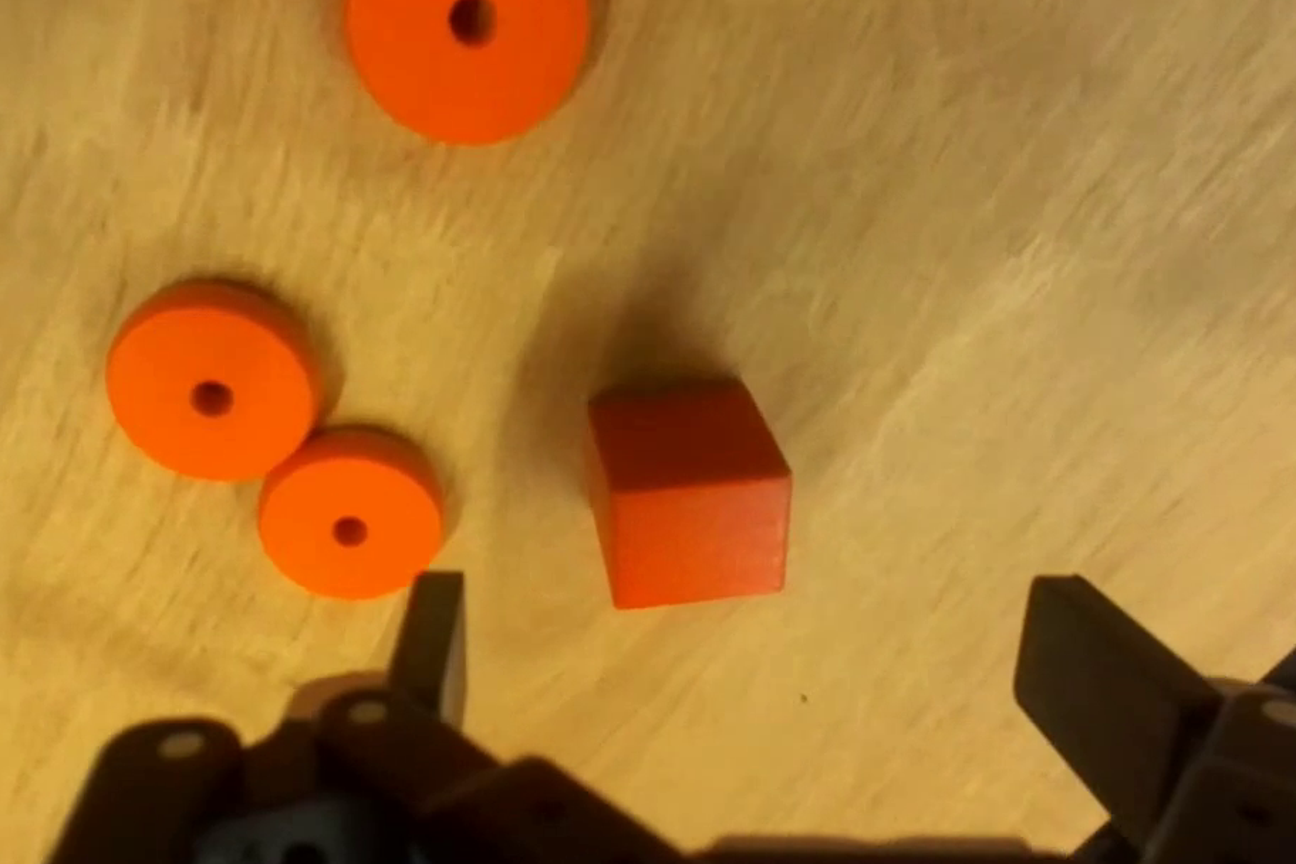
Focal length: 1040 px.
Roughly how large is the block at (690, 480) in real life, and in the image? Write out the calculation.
True span ≈ 4.3 cm
Opposite edges: (680, 381), (704, 599)
Span in the image = √((704 − 680)² + (599 − 381)²) = 219 px
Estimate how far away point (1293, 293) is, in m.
0.207
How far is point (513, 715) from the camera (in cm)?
25.3
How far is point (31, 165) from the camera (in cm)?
17.0
